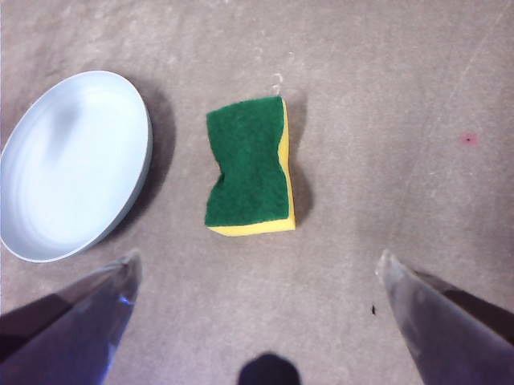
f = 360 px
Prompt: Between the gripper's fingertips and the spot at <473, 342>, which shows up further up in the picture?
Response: the gripper's fingertips

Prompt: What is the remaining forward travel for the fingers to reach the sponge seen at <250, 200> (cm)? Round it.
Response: 13 centimeters

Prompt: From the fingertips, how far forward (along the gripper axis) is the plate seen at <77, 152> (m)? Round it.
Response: 0.26 meters

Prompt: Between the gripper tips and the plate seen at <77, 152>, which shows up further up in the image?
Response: the plate seen at <77, 152>

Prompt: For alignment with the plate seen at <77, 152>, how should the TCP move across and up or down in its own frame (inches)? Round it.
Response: 8 inches to the left, then 1 inch down

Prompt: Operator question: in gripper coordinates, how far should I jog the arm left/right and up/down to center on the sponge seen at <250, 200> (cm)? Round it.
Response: 1 centimeter to the left and 3 centimeters down

